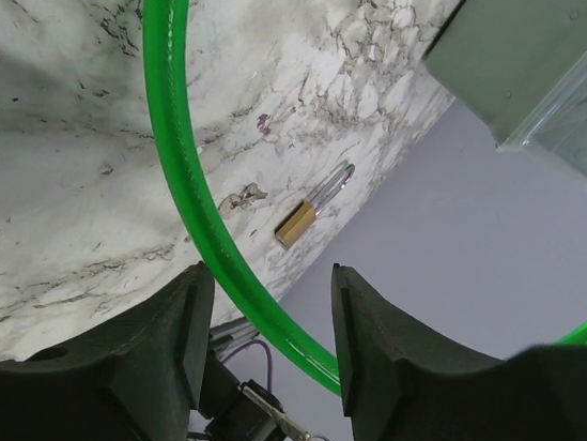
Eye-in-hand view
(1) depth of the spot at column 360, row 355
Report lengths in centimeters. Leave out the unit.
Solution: 9.4
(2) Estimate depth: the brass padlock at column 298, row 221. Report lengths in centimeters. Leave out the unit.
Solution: 41.7
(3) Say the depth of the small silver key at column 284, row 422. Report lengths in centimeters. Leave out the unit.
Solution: 49.9
